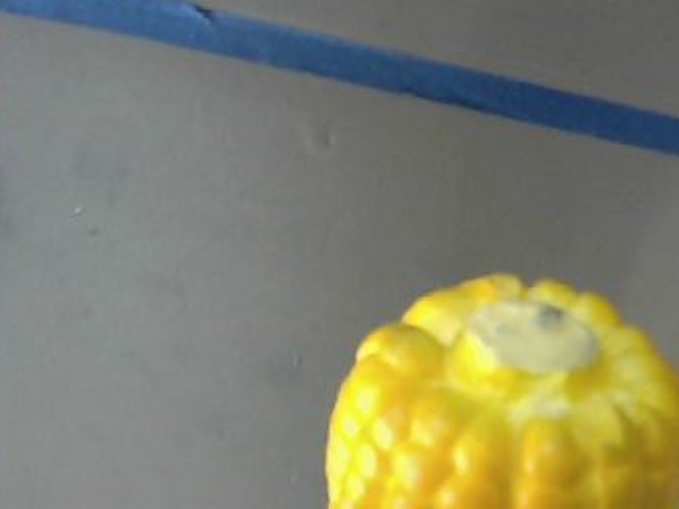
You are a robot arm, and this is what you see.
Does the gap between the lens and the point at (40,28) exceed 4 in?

Yes

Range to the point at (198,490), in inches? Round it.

Around 11 in

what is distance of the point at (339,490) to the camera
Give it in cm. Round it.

Around 13 cm

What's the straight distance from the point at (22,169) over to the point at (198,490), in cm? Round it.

Around 11 cm

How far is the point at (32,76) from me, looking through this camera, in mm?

Around 218 mm

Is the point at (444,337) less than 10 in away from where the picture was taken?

Yes

